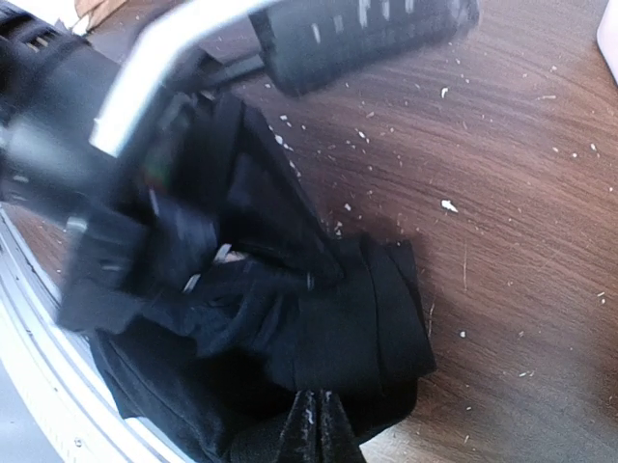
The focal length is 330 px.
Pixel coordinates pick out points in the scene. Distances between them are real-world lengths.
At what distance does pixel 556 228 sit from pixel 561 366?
71mm

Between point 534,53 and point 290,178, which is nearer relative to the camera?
point 290,178

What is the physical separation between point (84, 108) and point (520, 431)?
0.721 feet

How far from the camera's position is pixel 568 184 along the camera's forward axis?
138 millimetres

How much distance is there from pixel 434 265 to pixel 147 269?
0.421 feet

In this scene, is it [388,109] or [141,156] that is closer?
[141,156]

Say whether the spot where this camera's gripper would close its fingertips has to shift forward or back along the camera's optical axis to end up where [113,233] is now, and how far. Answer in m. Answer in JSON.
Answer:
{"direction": "back", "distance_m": 0.034}

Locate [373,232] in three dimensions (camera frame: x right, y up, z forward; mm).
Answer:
(30, -2, 165)

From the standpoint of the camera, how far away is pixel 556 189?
0.458 ft

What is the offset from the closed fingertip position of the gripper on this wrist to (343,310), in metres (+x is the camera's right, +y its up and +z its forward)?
(0.012, 0.018, 0.055)

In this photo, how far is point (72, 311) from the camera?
0.235 ft

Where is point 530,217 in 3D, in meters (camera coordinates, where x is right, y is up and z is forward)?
(0.110, 0.006, 0.142)

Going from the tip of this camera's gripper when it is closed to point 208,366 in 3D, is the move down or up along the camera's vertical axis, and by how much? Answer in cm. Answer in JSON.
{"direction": "down", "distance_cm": 1.9}

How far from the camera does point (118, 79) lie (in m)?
0.079

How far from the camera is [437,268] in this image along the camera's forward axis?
5.98 inches

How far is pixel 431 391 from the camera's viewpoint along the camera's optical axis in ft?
0.460

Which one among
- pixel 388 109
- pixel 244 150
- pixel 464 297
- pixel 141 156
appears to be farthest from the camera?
pixel 388 109

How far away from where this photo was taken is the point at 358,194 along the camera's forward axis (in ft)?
0.561

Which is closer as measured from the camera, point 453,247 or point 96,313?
point 96,313

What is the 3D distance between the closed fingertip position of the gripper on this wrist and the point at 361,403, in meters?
0.049

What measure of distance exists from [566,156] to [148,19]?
398 mm

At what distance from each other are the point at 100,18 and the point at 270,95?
0.349 meters

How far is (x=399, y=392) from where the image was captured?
0.436ft

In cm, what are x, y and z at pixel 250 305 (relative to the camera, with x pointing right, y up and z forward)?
(-3.1, -3.8, 15.9)

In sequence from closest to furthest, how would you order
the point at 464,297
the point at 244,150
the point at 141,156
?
1. the point at 141,156
2. the point at 244,150
3. the point at 464,297

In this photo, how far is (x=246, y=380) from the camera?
0.511 ft

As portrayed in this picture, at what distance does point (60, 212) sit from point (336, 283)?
114mm
